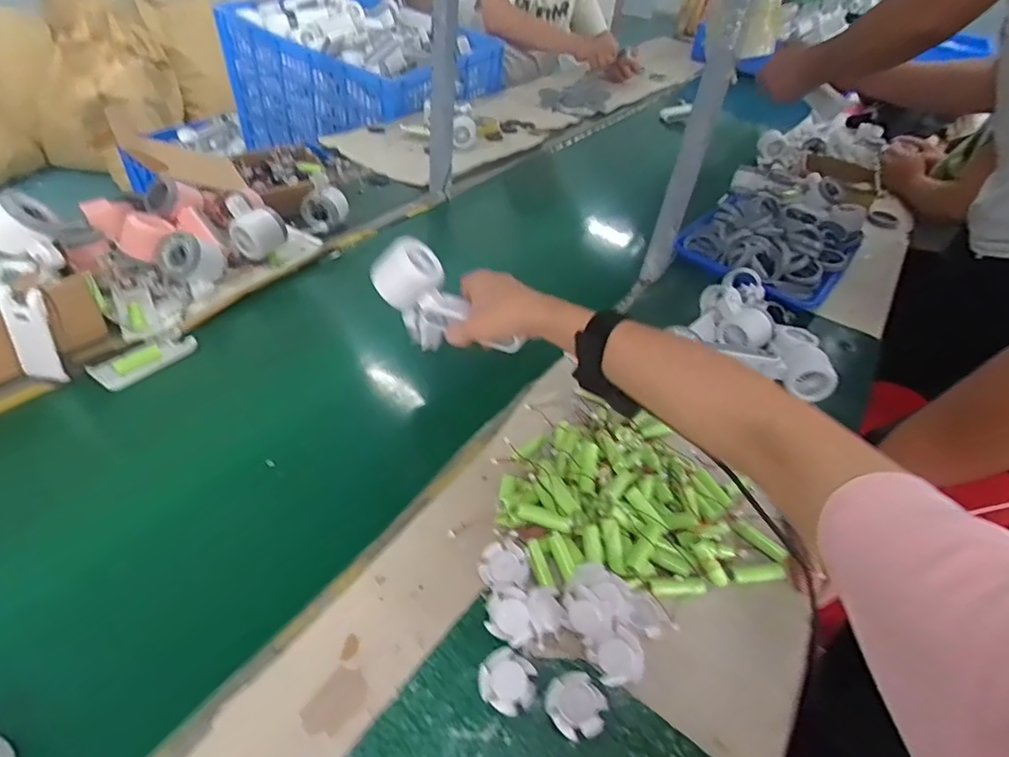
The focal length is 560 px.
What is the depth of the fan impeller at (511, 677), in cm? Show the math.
Opposite edges: (508, 647), (508, 717)
Physical size: about 5.2 cm
Size in pixels = 717 - 647 = 70 px
Depth = focal length * physical size / size in pixels = 560 * 5.2 / 70 = 41.6 cm
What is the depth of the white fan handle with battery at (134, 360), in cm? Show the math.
Opposite edges: (96, 381), (197, 341)
Physical size: about 12.3 cm
Size in pixels = sqrt((197 - 96)^2 + (381 - 341)^2) = 109 px
Depth = focal length * physical size / size in pixels = 560 * 12.3 / 109 = 63.2 cm
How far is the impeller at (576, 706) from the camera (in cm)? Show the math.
Opposite edges: (576, 671), (576, 742)
Physical size: about 5.2 cm
Size in pixels = 742 - 671 = 71 px
Depth = focal length * physical size / size in pixels = 560 * 5.2 / 71 = 41.0 cm
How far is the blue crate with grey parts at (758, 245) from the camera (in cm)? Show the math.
Opposite edges: (700, 217), (841, 276)
Physical size: about 25.8 cm
Size in pixels = sqrt((841 - 700)^2 + (276 - 217)^2) = 153 px
Depth = focal length * physical size / size in pixels = 560 * 25.8 / 153 = 94.4 cm
